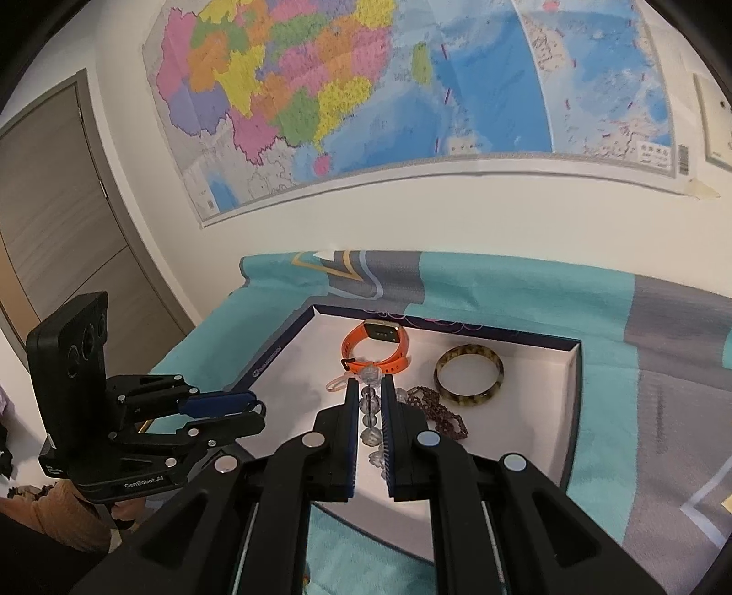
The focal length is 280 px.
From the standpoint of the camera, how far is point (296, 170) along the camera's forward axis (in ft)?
1.177

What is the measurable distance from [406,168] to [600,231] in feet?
0.712

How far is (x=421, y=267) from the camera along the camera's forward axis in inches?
13.00

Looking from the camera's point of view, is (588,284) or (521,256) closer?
(588,284)

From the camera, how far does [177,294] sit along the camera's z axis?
47.86 inches

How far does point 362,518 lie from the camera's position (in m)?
0.160

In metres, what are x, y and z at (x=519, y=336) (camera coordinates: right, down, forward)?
(0.128, 0.016, 0.212)

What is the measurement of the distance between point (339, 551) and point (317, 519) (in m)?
0.032

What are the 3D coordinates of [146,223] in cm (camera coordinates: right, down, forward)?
(-107.9, -45.8, 99.8)

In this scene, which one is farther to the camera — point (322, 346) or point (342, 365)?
point (322, 346)

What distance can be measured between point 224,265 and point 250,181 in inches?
14.05

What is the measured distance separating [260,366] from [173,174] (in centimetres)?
67.9

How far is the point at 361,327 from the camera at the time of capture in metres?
0.298

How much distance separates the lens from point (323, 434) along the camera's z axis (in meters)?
0.080

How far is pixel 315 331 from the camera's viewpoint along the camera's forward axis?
0.336 m

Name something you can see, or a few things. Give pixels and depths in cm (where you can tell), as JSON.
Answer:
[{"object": "clear bead bracelet", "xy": [369, 403]}, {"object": "box", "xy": [570, 412], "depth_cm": 15.7}]

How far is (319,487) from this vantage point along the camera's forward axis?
0.213 feet

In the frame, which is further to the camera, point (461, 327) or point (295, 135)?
point (295, 135)
